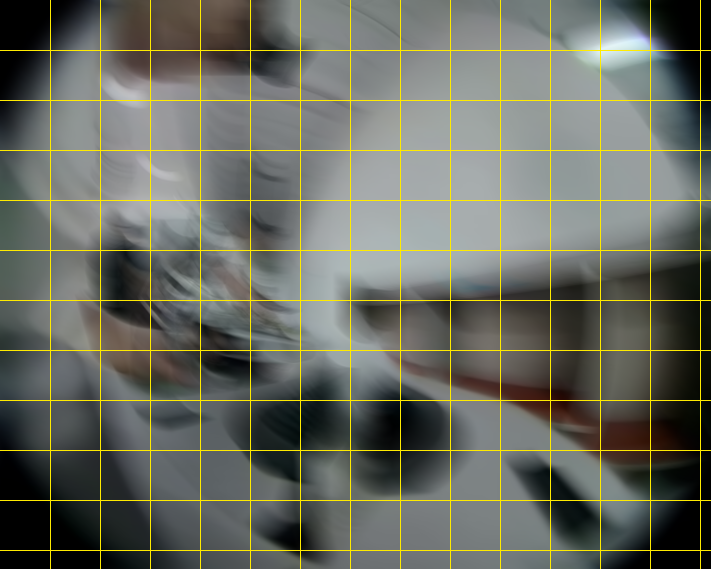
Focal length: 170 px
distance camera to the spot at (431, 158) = 48 cm
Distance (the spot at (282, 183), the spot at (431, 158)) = 218 cm
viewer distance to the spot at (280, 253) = 353 cm
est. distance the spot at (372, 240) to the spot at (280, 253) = 333 cm
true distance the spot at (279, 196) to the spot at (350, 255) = 211 cm
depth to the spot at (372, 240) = 74 cm
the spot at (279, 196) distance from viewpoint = 225 cm
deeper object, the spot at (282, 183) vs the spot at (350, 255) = the spot at (282, 183)
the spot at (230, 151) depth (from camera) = 131 cm
